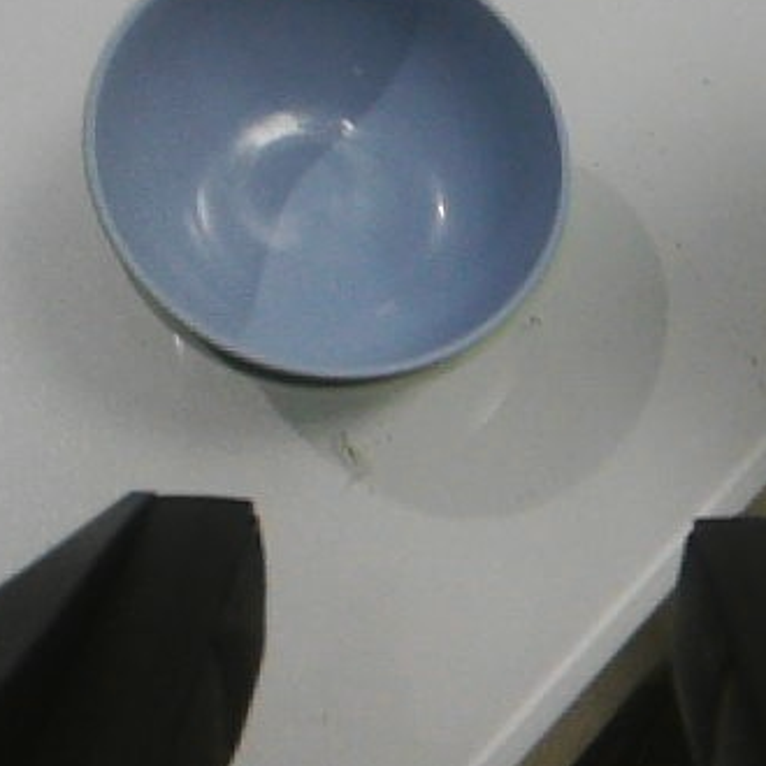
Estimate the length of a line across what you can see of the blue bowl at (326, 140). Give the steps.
Physical span ≈ 13.3 cm
Edge pixels: (87, 159), (565, 159)
Span in pixels = 565 - 87 = 478 px
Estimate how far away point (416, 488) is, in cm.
36.1
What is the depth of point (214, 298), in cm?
33.8
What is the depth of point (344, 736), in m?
0.334
